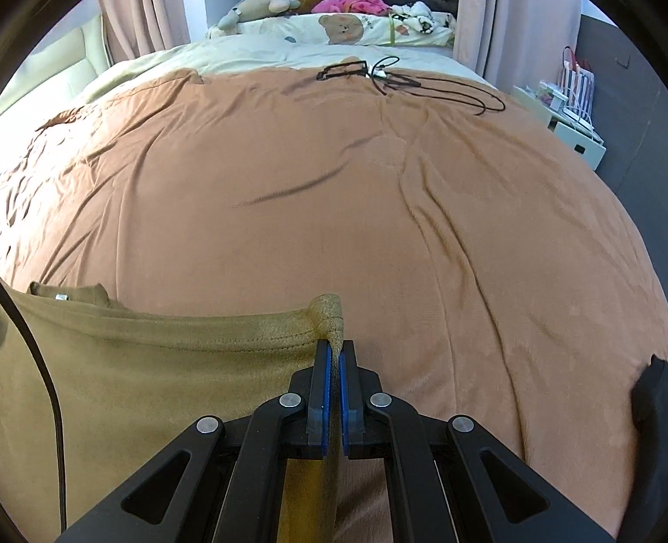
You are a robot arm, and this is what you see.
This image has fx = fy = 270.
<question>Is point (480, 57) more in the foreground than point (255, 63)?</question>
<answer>no</answer>
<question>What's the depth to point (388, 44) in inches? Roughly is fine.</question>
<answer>38 inches from the camera.</answer>
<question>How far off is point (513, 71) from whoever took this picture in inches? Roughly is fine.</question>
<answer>I'd say 35 inches.</answer>
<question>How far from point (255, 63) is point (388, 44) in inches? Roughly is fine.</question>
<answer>Roughly 28 inches.</answer>
